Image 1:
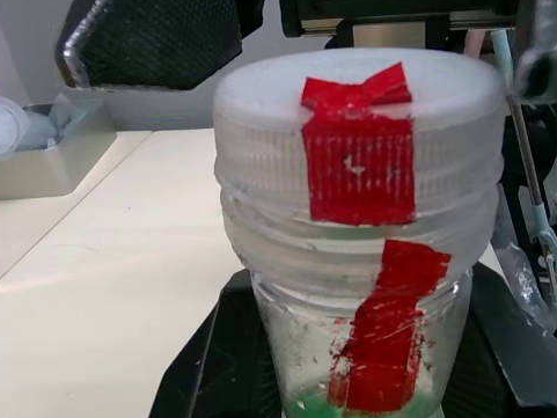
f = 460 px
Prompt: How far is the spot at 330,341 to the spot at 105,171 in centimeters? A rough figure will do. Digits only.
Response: 53

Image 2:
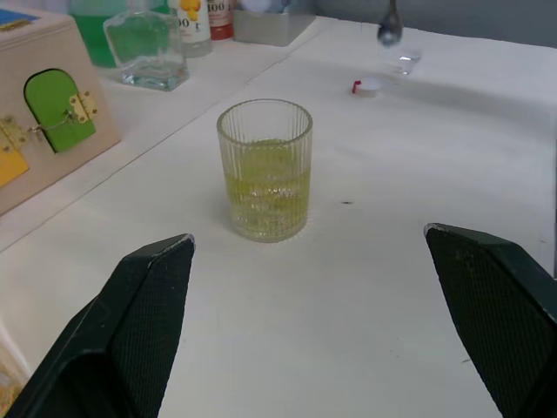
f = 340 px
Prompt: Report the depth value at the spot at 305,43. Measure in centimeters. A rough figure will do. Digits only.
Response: 59

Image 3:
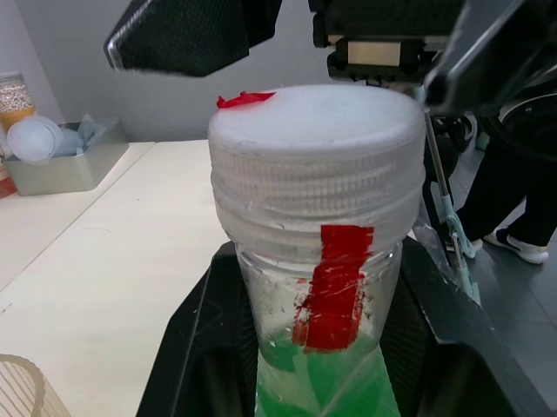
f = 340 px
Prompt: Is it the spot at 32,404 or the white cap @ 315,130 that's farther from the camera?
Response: spot at 32,404

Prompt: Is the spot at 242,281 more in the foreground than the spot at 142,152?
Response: yes

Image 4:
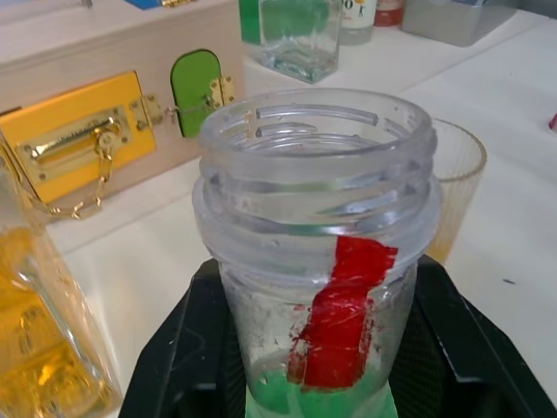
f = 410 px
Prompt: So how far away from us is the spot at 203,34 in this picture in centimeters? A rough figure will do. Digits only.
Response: 33

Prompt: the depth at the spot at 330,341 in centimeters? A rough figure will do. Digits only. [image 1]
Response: 6

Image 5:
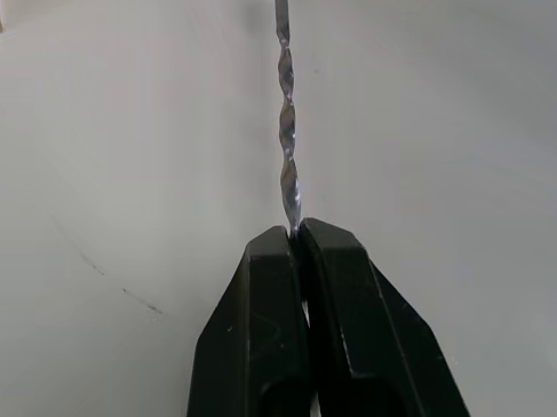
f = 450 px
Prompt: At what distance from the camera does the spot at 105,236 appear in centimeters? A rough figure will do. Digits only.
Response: 12

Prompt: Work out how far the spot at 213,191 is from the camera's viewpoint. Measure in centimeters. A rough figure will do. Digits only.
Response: 14

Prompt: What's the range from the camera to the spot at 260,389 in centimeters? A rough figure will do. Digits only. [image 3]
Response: 8

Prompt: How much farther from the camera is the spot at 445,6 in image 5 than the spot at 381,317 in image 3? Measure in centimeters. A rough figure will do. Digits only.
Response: 16

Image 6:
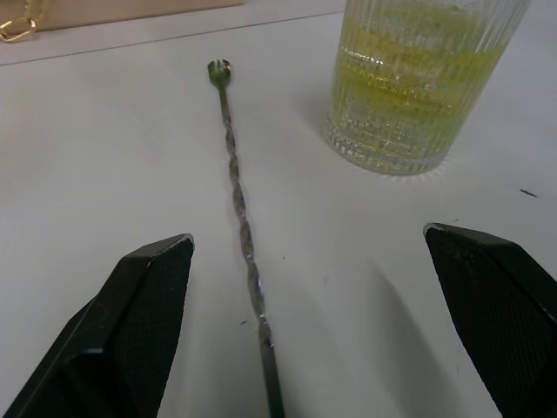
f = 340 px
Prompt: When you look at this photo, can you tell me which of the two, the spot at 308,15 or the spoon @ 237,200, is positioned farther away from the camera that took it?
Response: spot at 308,15

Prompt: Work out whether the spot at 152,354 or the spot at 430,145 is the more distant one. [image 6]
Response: spot at 430,145

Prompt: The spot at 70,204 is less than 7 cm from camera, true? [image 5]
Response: no

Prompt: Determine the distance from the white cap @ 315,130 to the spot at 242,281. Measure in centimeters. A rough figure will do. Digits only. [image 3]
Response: 3

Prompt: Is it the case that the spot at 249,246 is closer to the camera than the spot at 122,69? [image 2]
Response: yes

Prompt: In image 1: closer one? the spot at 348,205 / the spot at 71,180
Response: spot at 348,205

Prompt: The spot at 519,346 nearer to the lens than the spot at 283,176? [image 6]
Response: yes

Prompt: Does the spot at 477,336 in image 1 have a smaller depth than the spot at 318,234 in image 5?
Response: yes

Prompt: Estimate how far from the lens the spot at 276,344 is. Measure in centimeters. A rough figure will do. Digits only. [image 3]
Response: 7

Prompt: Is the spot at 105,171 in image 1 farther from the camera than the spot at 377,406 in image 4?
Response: yes

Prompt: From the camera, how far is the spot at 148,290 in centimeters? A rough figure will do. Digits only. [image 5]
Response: 12

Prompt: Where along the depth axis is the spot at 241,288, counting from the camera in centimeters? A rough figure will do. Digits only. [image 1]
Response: 7

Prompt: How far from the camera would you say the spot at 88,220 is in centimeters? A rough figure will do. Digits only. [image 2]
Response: 31

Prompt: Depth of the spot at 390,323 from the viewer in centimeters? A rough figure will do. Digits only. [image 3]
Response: 7

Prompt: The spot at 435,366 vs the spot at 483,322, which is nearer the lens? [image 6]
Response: spot at 483,322

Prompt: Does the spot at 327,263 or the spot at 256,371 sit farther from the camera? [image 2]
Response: spot at 327,263

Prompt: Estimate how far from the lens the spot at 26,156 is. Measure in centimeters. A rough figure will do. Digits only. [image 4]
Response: 28

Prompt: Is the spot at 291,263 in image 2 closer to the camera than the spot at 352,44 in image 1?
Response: no

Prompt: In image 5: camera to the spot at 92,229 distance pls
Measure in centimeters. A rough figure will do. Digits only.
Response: 12

